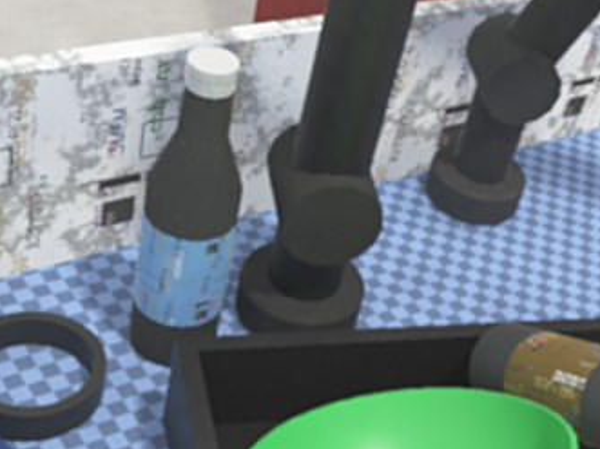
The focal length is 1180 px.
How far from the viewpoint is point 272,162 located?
0.828 meters

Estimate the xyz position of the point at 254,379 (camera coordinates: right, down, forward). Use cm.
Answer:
(-2.8, 10.0, 77.2)

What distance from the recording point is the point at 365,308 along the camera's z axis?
35.77 inches

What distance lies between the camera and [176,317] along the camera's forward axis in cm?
80.1

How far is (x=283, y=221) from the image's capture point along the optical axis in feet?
2.576

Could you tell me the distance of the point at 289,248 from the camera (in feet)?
2.630

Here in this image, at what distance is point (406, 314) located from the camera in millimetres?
911

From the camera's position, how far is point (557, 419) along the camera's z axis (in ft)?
2.232

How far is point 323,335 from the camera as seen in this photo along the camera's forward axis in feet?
2.527

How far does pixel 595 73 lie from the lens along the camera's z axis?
1256 millimetres
